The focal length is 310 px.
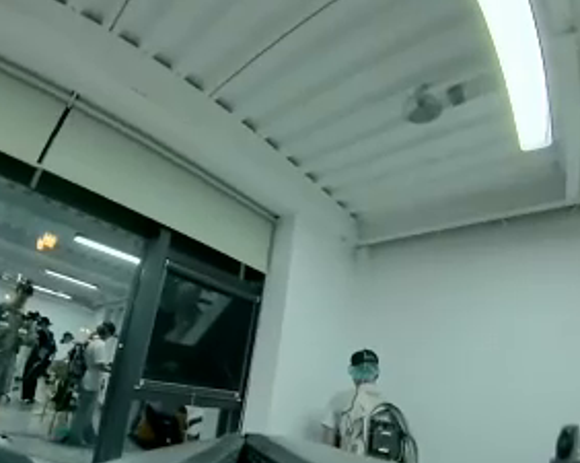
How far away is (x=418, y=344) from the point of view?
2441mm

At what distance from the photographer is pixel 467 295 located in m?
2.393

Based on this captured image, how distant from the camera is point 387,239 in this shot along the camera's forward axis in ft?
9.554

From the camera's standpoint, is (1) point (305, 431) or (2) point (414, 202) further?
(2) point (414, 202)

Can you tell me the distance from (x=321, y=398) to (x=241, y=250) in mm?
1333

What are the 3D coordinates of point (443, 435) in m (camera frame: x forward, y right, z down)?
(1.987, 1.234, 1.487)

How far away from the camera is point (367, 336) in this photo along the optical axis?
8.962 feet

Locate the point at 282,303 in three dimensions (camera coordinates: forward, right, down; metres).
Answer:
(2.184, -0.045, 0.514)

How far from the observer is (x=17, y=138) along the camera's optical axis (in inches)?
47.62

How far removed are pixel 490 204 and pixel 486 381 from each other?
1382 mm

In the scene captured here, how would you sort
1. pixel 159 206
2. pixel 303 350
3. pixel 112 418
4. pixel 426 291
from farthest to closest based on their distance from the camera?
pixel 426 291
pixel 303 350
pixel 159 206
pixel 112 418

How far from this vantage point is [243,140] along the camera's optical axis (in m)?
2.131

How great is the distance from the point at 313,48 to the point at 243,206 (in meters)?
1.203

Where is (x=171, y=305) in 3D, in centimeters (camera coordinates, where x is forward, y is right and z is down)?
(178.3, -73.0, 45.2)

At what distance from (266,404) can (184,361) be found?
63.4 centimetres

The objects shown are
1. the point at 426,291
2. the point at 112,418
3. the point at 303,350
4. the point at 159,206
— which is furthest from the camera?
the point at 426,291

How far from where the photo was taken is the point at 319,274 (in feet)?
8.473

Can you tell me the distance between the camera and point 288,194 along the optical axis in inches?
95.77

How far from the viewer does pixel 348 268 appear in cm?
298.5

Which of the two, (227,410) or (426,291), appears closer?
(227,410)

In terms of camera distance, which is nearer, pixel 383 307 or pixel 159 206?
pixel 159 206

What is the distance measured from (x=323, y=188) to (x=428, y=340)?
1.546 metres

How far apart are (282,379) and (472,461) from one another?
61.68 inches
